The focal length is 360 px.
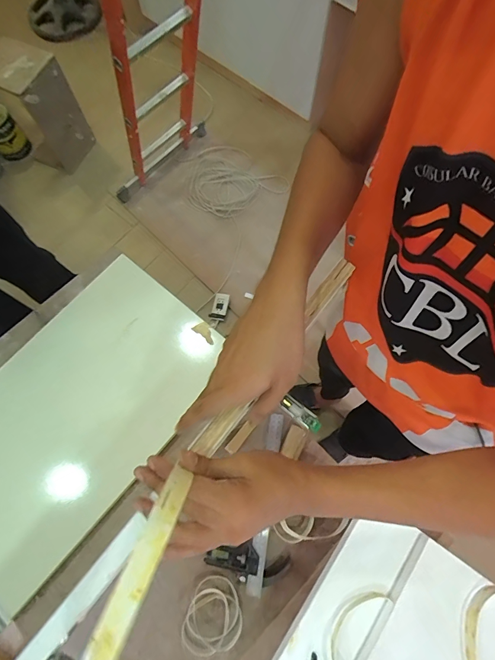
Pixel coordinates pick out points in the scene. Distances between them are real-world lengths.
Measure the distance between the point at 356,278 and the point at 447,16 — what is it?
255 millimetres

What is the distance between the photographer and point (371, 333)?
46.4 cm

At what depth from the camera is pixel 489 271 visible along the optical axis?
26.7 centimetres

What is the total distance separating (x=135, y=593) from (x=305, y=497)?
6.44 inches

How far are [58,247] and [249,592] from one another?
1.468 meters

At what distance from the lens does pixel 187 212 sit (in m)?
1.717

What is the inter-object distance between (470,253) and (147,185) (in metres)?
1.748

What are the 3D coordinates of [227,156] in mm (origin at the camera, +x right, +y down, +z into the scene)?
(-100, -849, 1759)

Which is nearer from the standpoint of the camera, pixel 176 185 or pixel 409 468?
pixel 409 468

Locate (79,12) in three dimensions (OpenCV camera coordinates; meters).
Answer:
(-0.585, -1.101, 1.246)

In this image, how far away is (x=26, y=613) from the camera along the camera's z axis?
62.8cm

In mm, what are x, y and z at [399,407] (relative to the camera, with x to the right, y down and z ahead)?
(236, 120, 557)

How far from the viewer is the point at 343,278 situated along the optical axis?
409 mm

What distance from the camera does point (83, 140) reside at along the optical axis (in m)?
1.654

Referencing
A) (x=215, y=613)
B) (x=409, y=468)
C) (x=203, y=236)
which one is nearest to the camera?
(x=409, y=468)

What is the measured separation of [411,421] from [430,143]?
0.435 m

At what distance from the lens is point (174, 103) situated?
1.391 metres

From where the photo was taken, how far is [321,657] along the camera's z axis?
52.1cm

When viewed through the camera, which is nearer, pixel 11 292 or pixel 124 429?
pixel 124 429

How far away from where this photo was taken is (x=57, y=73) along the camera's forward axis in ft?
4.176

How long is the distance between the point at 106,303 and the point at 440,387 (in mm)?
656

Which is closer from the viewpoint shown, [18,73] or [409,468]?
[409,468]

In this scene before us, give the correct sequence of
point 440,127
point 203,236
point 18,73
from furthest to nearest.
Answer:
point 203,236 → point 18,73 → point 440,127
